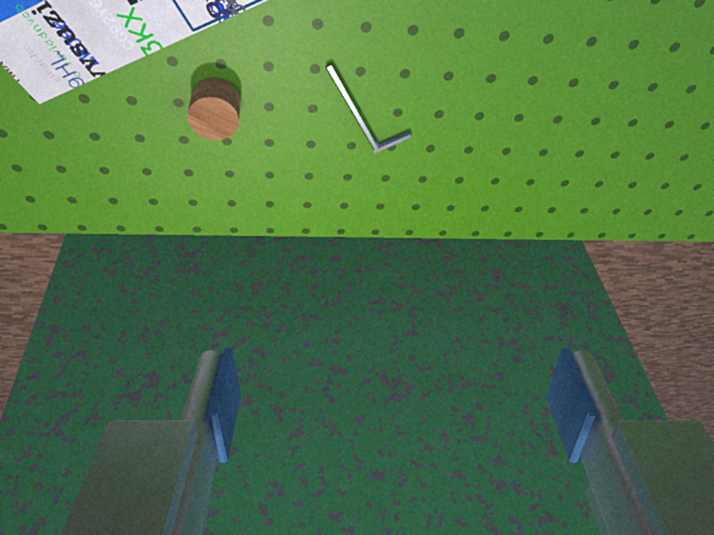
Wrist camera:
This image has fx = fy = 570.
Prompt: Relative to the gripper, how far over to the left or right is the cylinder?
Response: Maybe 9.4 centimeters left.

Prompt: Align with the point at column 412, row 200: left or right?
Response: Confirmed: right.

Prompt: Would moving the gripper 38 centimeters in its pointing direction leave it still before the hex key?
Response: no

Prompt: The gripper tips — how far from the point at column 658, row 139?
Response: 38.0 centimeters.

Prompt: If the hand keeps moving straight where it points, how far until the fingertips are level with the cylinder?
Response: Roughly 24.4 centimeters ahead of the tips.

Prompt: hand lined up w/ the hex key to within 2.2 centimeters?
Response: no

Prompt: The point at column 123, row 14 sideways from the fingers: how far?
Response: 13.9 centimeters left to line up with the point at column 123, row 14.

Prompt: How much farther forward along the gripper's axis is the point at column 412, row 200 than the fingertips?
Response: Still 29.8 centimeters.

